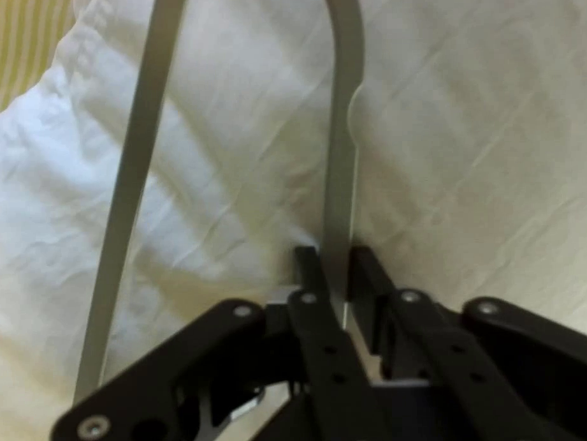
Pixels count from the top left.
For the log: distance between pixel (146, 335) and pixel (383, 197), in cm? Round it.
approximately 10 cm

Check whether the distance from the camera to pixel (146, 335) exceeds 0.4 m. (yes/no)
no

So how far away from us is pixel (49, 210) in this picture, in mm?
approximately 189 mm

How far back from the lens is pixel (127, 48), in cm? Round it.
approximately 19 cm

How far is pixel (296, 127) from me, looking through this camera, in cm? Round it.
approximately 16 cm

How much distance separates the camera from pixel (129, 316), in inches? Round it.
approximately 7 in

